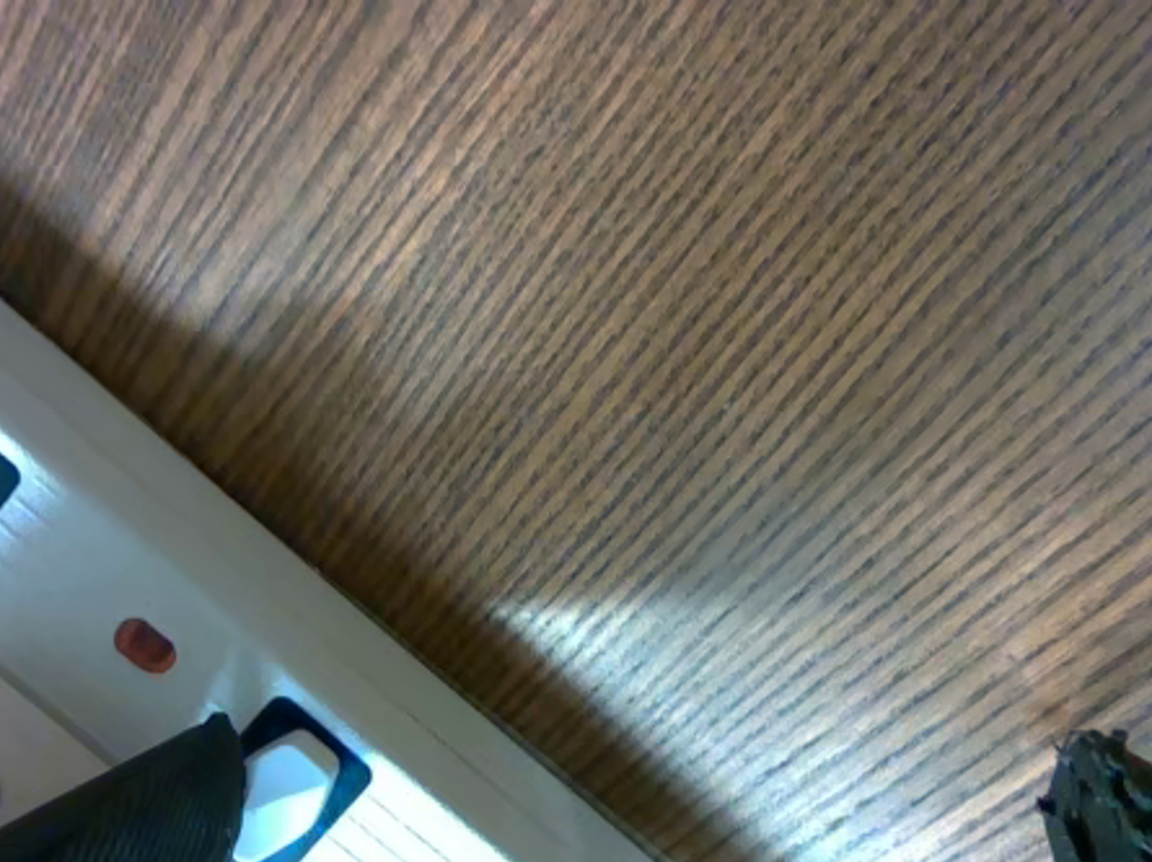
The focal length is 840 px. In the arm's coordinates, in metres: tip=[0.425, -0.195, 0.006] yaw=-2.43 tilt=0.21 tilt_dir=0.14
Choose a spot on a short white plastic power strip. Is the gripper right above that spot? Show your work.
Short white plastic power strip: at (117, 542)
Going straight down, the gripper lands at: (672, 676)
Gap right in the image ≈ -0.064 m
Gap up in the image ≈ 0.022 m
Image right, in the arm's axes = (cos(yaw), sin(yaw)) = (cos(-2.43), sin(-2.43)) = (-0.757, -0.653)
Image up, in the arm's axes = (-sin(yaw), cos(yaw)) = (0.653, -0.757)
Move = gap right × image right + gap up × image up = -0.064 × (-0.757, -0.653) + 0.022 × (0.653, -0.757) = (0.063, 0.025) m
Target = tip + move = (0.425, -0.195) + (0.063, 0.025) = (0.488, -0.170) m
Distance to move = √(0.063² + 0.025²) = 0.068 m
Lined up (within 0.02 m)? 0.068 ≥ 0.02, so no
